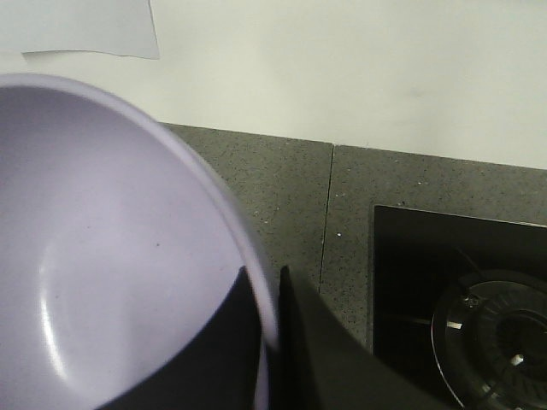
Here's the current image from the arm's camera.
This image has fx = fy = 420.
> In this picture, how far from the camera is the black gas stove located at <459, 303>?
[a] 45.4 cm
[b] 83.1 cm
[a]
